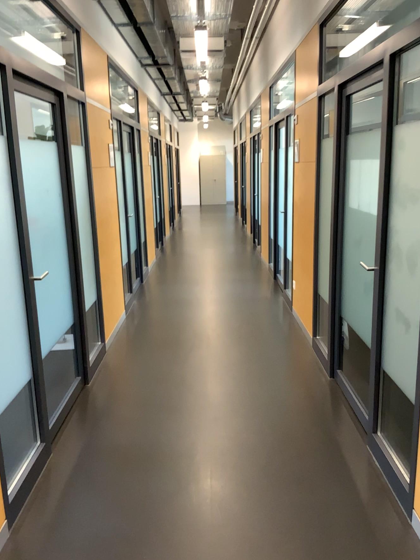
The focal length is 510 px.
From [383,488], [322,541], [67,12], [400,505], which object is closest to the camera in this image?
[322,541]

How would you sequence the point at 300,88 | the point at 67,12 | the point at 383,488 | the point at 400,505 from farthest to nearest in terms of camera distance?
the point at 300,88
the point at 67,12
the point at 383,488
the point at 400,505

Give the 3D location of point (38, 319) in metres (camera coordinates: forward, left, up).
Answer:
(2.76, 0.93, -0.22)

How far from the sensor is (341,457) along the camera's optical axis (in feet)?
9.07

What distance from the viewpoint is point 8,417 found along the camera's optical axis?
2.36 metres

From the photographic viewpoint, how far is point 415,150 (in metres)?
2.21

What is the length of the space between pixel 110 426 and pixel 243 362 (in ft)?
4.36

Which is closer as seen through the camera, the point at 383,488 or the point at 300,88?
the point at 383,488

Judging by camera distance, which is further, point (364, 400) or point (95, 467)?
point (364, 400)

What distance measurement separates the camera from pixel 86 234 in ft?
12.7

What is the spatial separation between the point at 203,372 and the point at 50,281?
4.73 feet

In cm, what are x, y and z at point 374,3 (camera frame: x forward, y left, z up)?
(406, -133, 223)

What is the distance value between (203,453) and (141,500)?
0.49m

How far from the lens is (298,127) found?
4537mm

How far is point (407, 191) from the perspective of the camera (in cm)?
226

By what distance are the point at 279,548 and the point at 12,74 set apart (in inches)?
100

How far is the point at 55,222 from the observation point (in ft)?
10.4

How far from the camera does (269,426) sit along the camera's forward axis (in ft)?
10.2

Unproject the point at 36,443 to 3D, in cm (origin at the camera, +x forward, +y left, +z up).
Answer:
(272, 92, -87)

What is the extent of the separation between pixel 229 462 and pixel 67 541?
2.98 feet

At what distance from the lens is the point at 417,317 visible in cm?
222

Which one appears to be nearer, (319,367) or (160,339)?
(319,367)

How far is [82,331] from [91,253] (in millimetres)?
639
